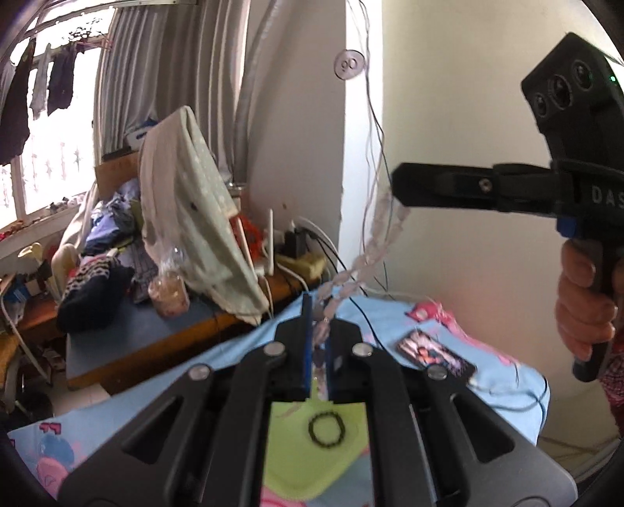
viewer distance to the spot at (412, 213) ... 55.0 centimetres
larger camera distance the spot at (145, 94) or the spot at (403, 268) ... the spot at (145, 94)
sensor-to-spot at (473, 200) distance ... 7.9 centimetres
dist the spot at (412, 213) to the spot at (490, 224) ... 19.7 centimetres
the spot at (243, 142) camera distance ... 70.2 centimetres
